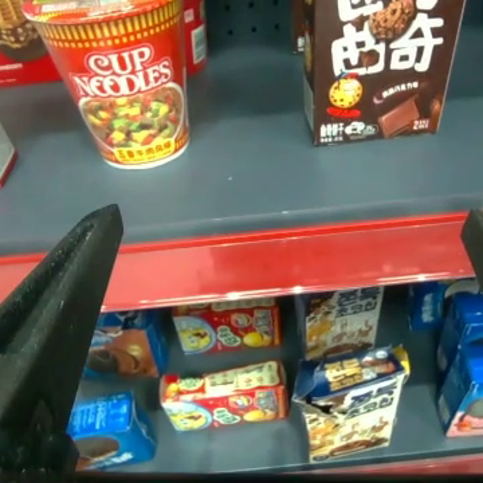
Q1. what length is the orange box at pixel (235, 396)
A1. It measures roughly 15.6 centimeters.

Q2. In this picture, how far from the camera is the shelf board at pixel (264, 203)?
A2. 27.3 centimeters, roughly.

Q3. Can you tell me which is farther away, the brown box at pixel (379, 54) or the orange box at pixel (235, 396)?
A3. Farther: the orange box

